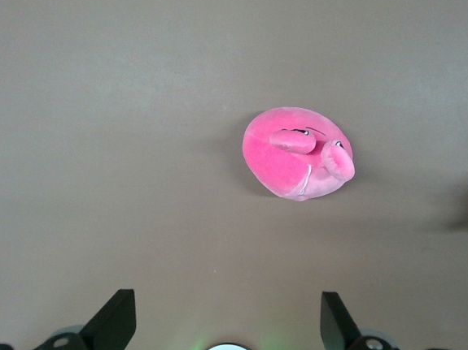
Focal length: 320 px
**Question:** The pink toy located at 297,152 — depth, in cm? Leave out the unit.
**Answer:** 43.6

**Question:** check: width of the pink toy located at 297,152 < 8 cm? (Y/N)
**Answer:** N.

